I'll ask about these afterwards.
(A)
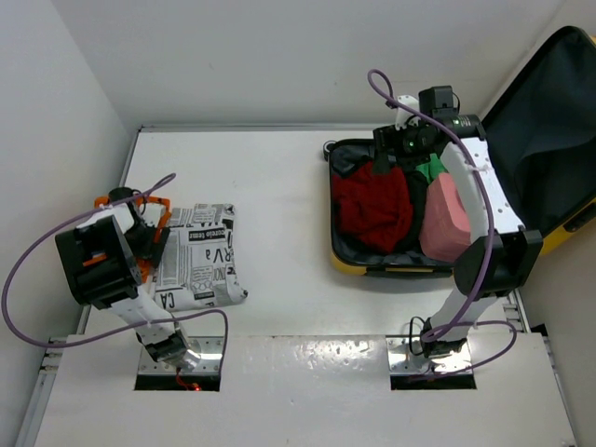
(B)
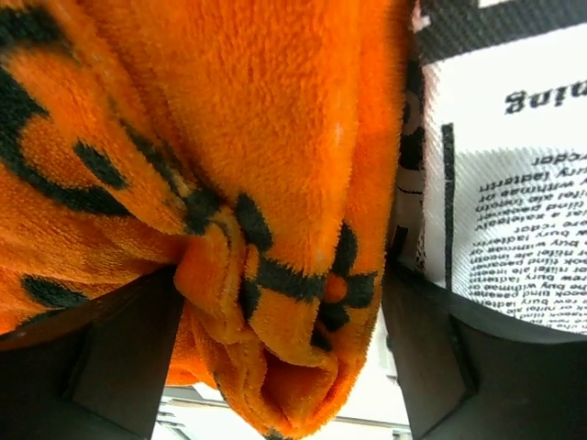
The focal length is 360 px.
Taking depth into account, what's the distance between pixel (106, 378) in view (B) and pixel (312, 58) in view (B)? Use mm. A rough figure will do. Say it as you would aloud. Eighty-seven millimetres
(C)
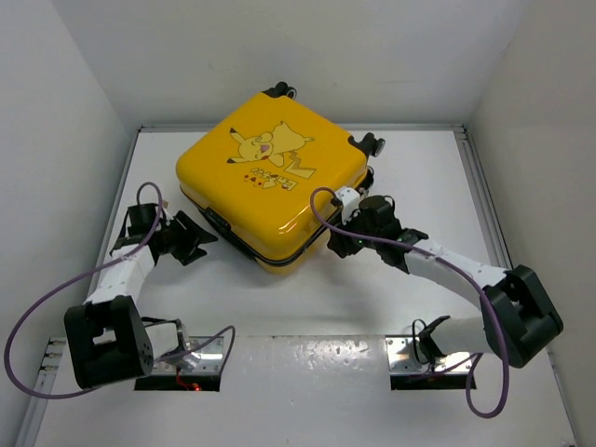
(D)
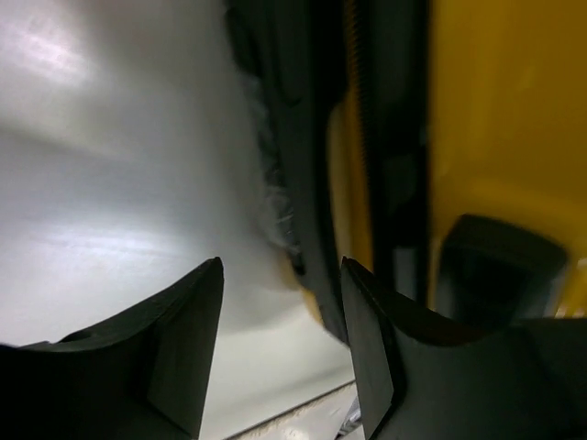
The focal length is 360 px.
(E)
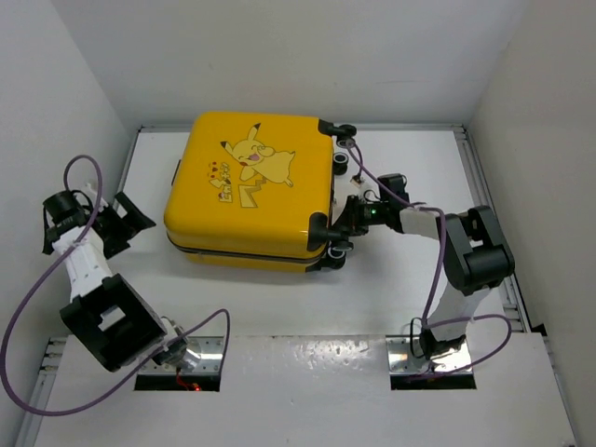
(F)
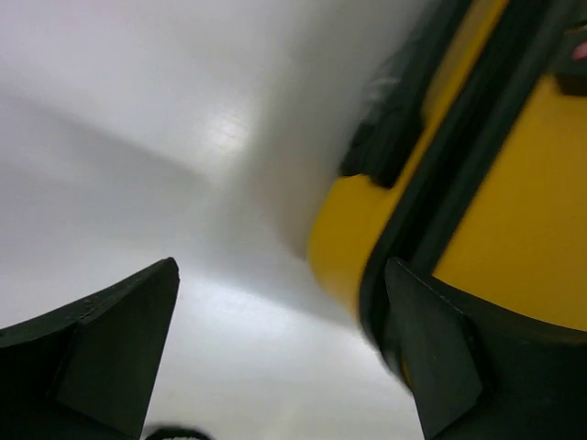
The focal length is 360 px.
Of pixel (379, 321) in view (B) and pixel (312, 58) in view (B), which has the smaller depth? Pixel (312, 58) in view (B)
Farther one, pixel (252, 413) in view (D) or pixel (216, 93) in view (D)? Pixel (252, 413) in view (D)
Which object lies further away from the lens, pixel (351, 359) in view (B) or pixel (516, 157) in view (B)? Pixel (351, 359) in view (B)
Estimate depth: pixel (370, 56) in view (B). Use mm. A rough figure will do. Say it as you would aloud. Sixty-nine millimetres
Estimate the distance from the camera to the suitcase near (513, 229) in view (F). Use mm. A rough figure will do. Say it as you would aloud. One hundred seventy-five millimetres
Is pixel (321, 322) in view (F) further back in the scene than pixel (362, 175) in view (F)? Yes
